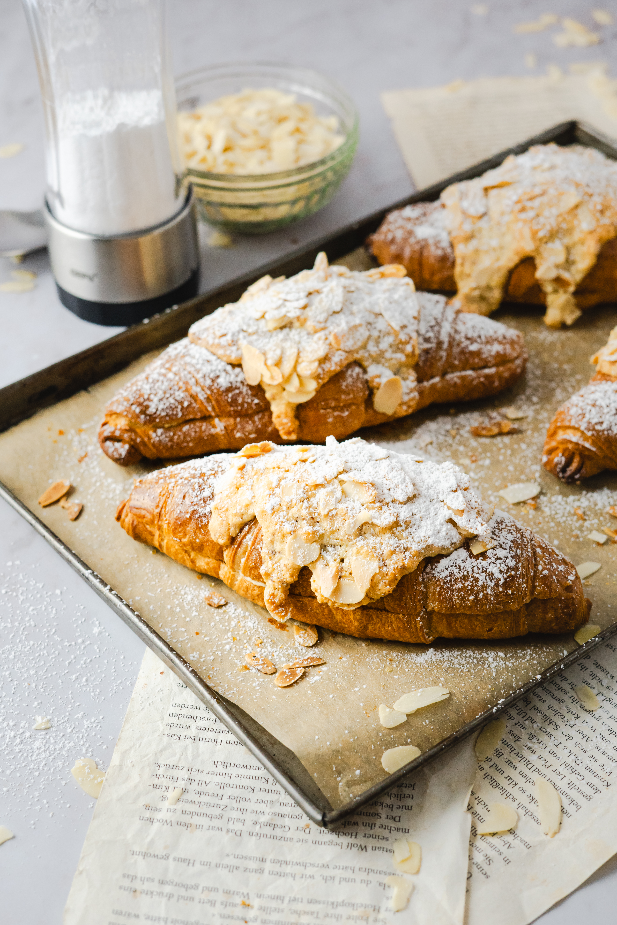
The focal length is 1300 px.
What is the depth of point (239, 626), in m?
0.46
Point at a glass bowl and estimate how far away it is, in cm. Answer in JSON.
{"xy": [283, 184], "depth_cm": 60.1}
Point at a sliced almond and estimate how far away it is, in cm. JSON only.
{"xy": [549, 807], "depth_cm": 42.4}
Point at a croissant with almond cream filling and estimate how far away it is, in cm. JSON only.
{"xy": [357, 541], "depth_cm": 44.0}
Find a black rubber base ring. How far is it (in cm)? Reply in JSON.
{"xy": [129, 307], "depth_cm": 57.8}
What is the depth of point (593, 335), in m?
0.58
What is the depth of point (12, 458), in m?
0.52
